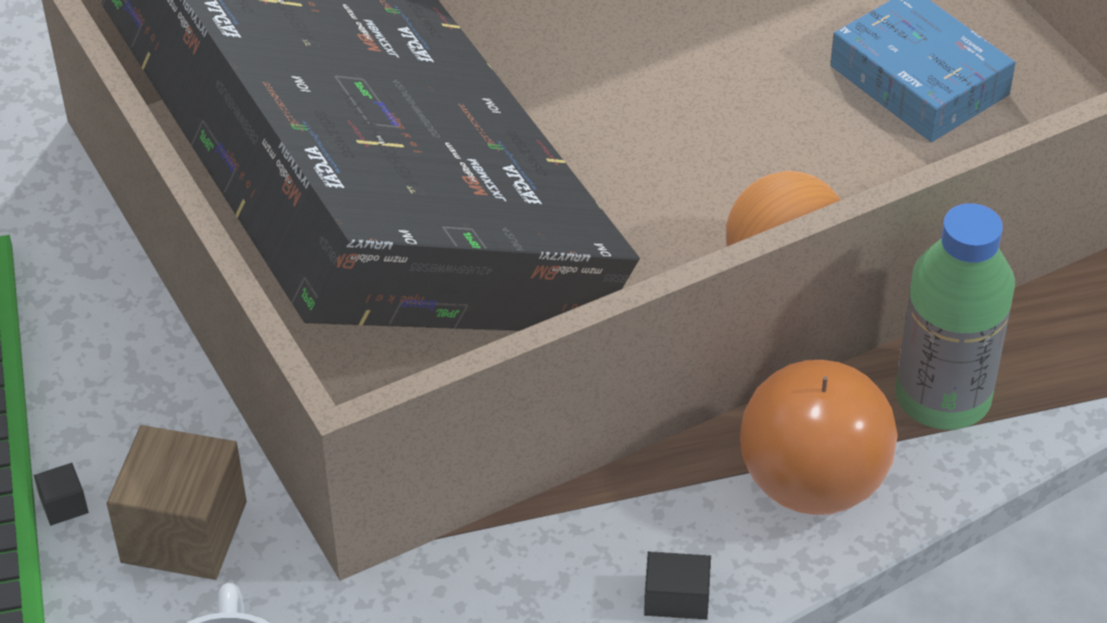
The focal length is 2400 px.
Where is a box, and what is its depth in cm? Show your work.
Position in the image: (922, 65)
Edges: (861, 17), (983, 110)
Size in pixels = √((983 - 861)² + (110 - 17)²) = 153 px
Real size ≈ 9.7 cm
Distance = focal length × real size / size in pixels = 2400 × 9.7 / 153 = 152.2 cm
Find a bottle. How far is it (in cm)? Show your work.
Position in the image: (956, 322)
Edges: (907, 307), (1006, 325)
Size in pixels = √((1006 - 907)² + (325 - 307)²) = 101 px
Real size ≈ 5.2 cm
Distance = focal length × real size / size in pixels = 2400 × 5.2 / 101 = 123.6 cm
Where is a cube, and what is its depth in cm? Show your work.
Position in the image: (60, 494)
Edges: (52, 468), (69, 519)
Size in pixels = √((69 - 52)² + (519 - 468)²) = 54 px
Real size ≈ 2.9 cm
Distance = focal length × real size / size in pixels = 2400 × 2.9 / 54 = 128.9 cm
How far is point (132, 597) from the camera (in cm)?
125.2
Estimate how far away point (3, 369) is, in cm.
134.0
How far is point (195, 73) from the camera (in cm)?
132.9
